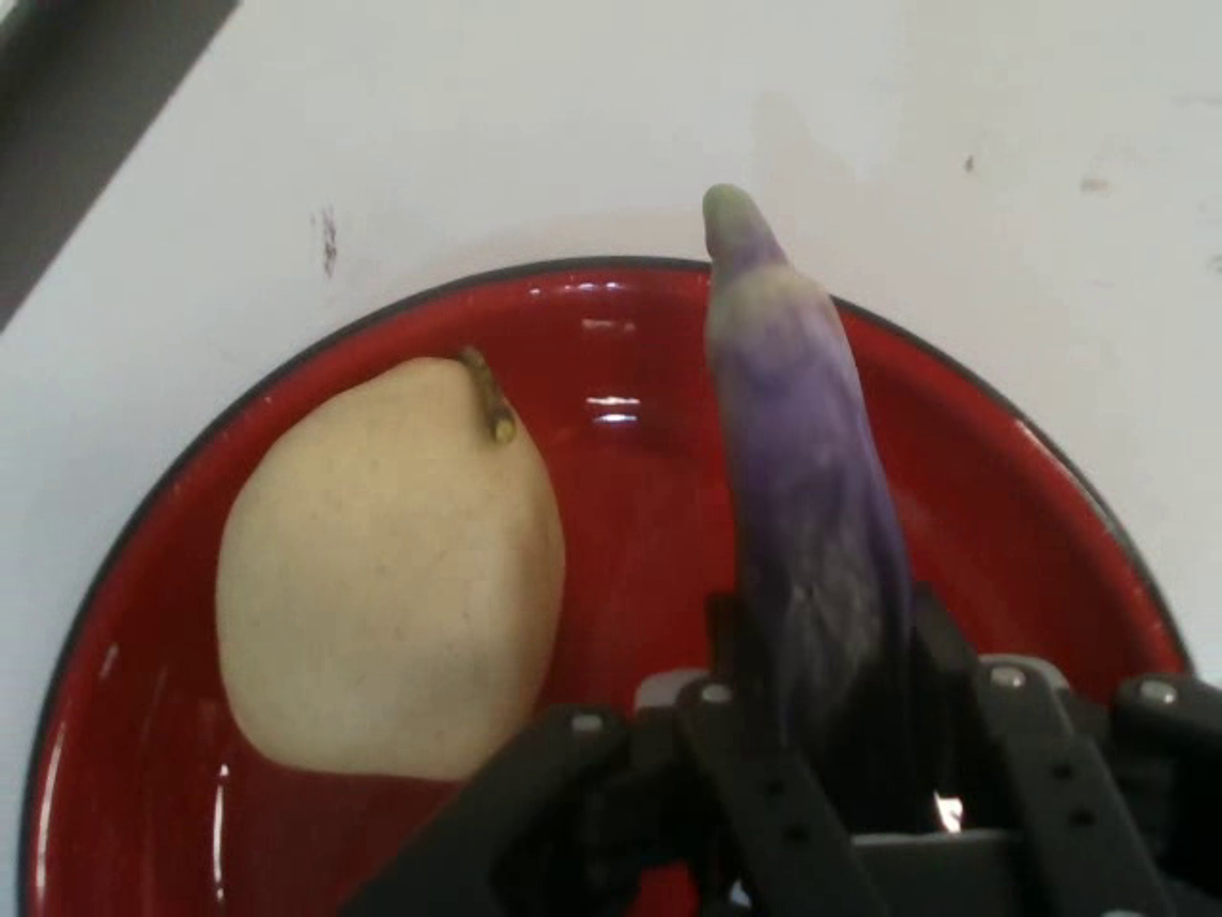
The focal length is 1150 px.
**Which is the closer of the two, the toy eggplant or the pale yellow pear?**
toy eggplant

